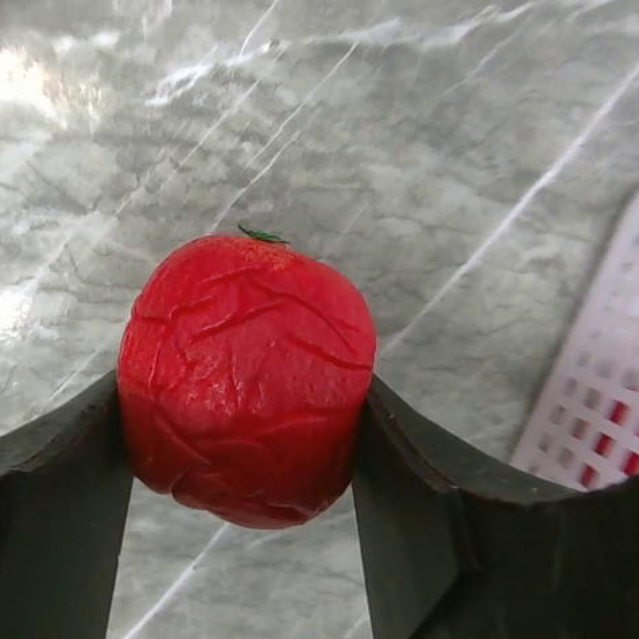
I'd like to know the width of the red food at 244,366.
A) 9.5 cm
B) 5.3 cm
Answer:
B) 5.3 cm
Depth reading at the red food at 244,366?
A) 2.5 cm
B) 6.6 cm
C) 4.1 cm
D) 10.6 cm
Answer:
D) 10.6 cm
